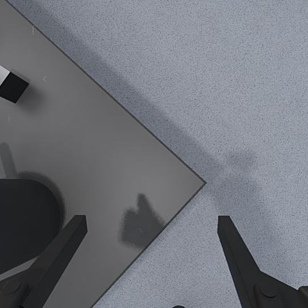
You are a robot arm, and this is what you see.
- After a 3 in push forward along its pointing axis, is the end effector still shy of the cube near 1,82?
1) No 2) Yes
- 2
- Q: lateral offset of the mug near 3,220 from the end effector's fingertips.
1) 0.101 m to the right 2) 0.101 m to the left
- 2
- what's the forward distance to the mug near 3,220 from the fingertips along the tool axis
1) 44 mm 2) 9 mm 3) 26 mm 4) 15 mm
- 3
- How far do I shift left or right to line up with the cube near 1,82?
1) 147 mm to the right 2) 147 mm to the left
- 2
